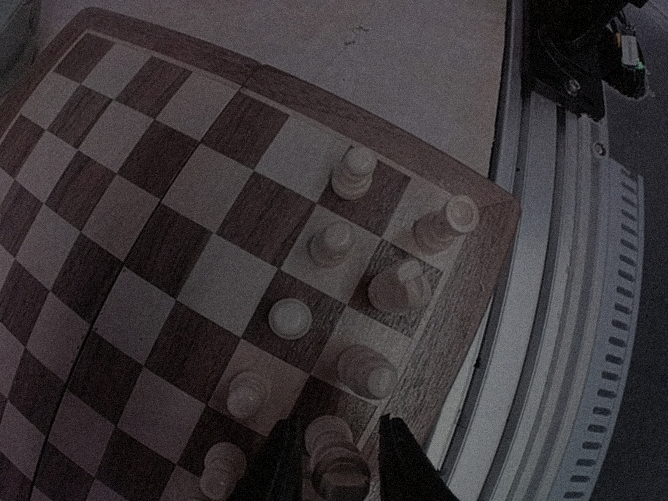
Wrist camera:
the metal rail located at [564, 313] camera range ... 7.0 inches
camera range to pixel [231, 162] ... 5.9 inches
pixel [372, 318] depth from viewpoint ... 5.6 inches
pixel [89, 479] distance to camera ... 4.5 inches
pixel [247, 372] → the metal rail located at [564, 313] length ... 6.6 inches
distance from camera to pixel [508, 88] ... 8.2 inches
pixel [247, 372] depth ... 5.0 inches
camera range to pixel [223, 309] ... 5.4 inches
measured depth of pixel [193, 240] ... 5.5 inches
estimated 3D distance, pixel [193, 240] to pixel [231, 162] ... 1.4 inches
